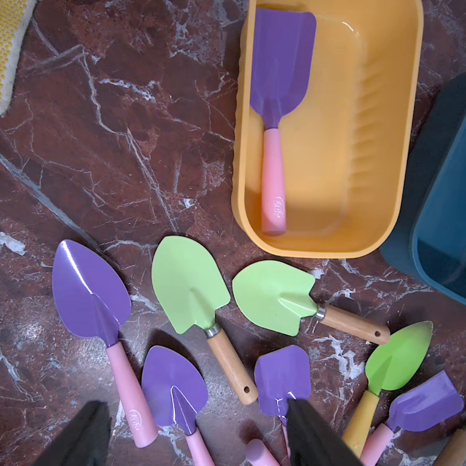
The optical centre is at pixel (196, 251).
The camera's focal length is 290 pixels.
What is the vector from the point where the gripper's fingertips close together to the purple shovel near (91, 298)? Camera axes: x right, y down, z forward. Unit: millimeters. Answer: (-108, -7, 201)
